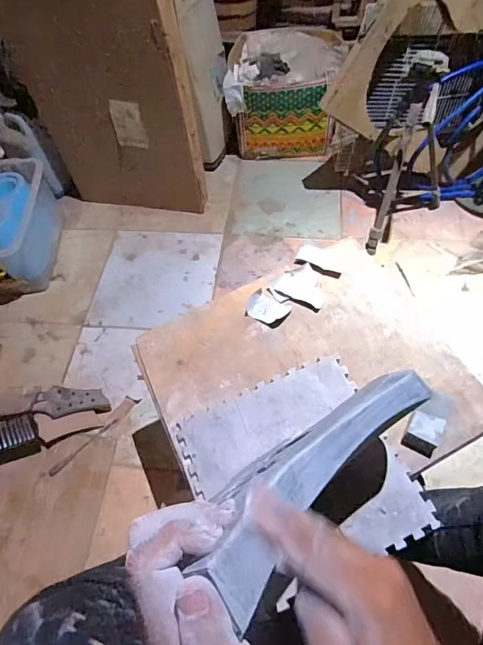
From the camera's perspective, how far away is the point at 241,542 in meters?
0.232

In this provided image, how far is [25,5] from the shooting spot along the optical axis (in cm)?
118.8

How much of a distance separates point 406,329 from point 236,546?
61.6 cm

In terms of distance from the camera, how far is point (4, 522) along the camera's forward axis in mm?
1013

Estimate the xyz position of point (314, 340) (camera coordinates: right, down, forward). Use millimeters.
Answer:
(135, 33, 760)

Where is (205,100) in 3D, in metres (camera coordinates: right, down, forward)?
(-0.120, -0.740, 1.374)

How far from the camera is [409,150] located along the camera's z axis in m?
1.275

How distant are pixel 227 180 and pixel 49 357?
0.887 meters

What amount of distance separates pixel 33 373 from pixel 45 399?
14.1 cm

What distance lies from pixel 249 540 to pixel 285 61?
1583mm

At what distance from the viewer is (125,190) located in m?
1.505

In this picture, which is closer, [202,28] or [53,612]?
[53,612]

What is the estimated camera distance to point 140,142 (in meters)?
1.313

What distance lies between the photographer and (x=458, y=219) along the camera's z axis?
137.4 centimetres

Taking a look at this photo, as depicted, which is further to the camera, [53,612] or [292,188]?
[292,188]

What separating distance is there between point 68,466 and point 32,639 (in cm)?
70.5

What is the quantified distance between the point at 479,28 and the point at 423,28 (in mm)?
149

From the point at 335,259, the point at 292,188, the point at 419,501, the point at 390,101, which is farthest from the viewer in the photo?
the point at 292,188

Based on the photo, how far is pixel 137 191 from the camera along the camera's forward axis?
1.483 metres

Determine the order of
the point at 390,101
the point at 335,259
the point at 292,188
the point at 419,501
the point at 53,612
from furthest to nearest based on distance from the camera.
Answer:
the point at 292,188 → the point at 390,101 → the point at 335,259 → the point at 419,501 → the point at 53,612

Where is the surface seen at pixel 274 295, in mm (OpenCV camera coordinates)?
(64, -53, 812)

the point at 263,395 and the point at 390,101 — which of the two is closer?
the point at 263,395

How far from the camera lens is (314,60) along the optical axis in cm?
140.1
